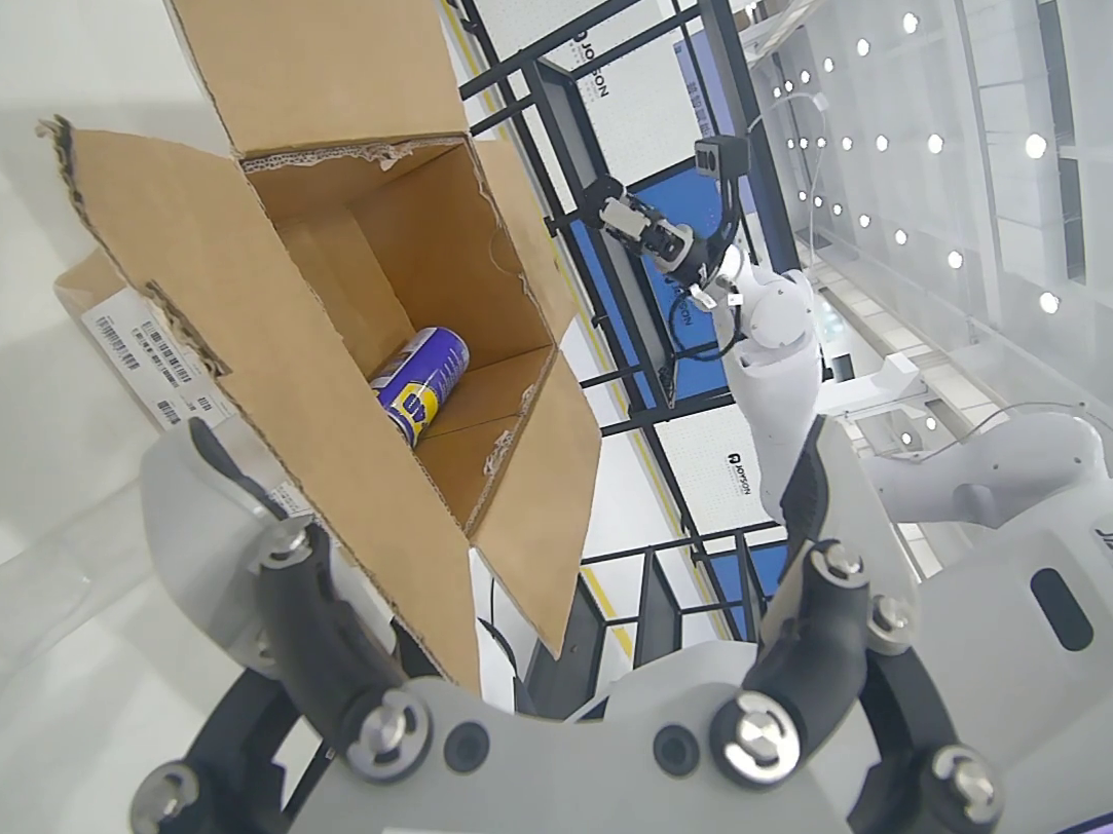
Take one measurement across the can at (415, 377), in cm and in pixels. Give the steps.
Actual span ≈ 6.1 cm
Opposite edges: (392, 362), (448, 400)
Span in pixels = √((448 − 392)² + (400 − 362)²) = 68 px
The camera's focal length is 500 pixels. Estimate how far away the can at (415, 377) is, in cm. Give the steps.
Distance from the camera = focal length × actual span / span in pixels = 500 × 6.1 / 68 = 44.9 cm
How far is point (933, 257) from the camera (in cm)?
491.0
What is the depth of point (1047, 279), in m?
3.86
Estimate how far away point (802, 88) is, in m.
5.36
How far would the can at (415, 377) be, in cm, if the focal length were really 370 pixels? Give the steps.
Distance from the camera = focal length × actual span / span in pixels = 370 × 6.1 / 68 = 33.2 cm
